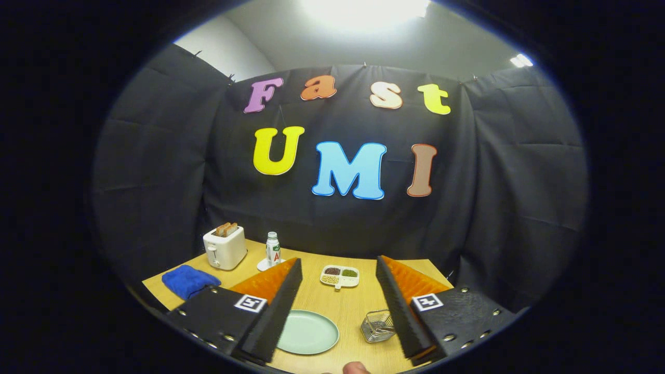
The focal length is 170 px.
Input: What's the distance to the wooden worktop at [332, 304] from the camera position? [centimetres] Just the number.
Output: 45.7
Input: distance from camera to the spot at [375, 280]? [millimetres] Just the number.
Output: 622
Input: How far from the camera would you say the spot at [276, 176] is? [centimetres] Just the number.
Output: 89.6
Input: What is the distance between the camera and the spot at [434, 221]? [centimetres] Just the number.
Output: 78.4
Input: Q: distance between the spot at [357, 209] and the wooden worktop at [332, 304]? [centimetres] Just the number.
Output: 52.1
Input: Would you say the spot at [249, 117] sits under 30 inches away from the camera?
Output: No
